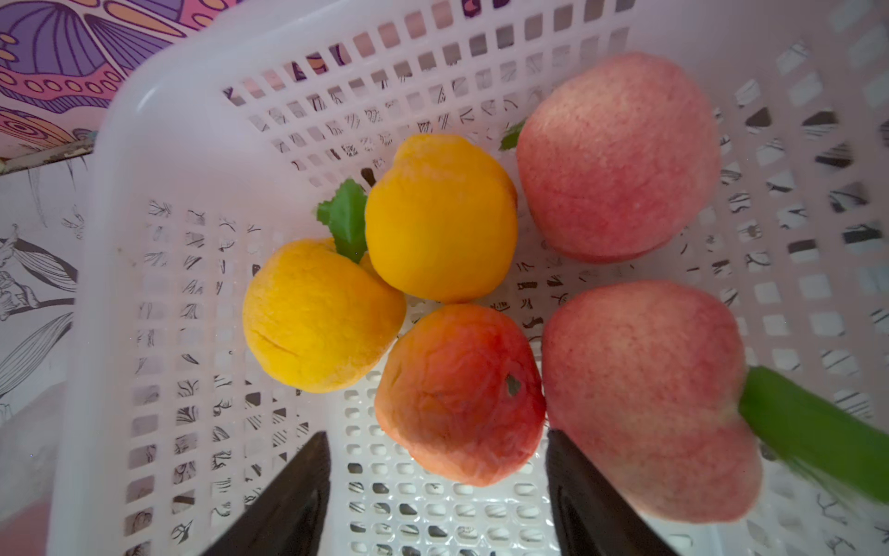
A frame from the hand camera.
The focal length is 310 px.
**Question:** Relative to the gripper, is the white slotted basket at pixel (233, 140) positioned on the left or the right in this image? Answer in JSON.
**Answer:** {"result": "left"}

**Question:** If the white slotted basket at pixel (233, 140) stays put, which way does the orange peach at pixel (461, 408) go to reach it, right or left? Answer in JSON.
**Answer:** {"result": "left"}

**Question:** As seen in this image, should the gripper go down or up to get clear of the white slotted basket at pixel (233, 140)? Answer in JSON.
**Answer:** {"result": "down"}

